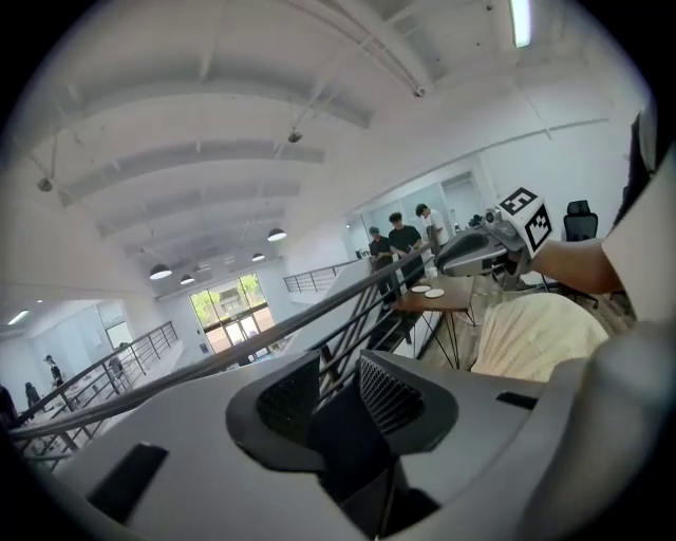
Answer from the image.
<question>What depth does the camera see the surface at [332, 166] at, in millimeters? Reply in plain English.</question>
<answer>Relative to the camera, the surface at [332, 166] sits at a depth of 3785 millimeters.</answer>
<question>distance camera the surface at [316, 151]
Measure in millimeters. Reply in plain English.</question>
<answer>The estimated depth of the surface at [316, 151] from the camera is 3436 millimeters.</answer>
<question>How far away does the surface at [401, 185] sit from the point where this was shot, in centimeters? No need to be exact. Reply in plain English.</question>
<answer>The estimated depth of the surface at [401, 185] from the camera is 291 centimeters.</answer>
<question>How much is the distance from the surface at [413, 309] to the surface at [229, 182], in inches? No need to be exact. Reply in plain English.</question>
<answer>Between the surface at [413, 309] and the surface at [229, 182], the distance is 184 inches.</answer>
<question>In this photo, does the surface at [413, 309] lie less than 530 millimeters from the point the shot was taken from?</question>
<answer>no</answer>
